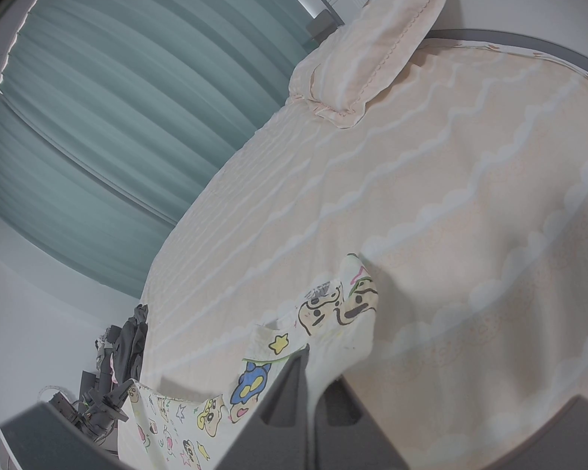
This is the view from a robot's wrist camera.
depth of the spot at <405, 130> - 207 mm.
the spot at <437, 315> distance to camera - 100 mm.
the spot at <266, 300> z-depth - 220 mm.
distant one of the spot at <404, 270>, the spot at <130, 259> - The spot at <130, 259>.
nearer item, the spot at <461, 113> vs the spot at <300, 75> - The spot at <461, 113>.
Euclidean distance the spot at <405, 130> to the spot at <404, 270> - 186 mm.
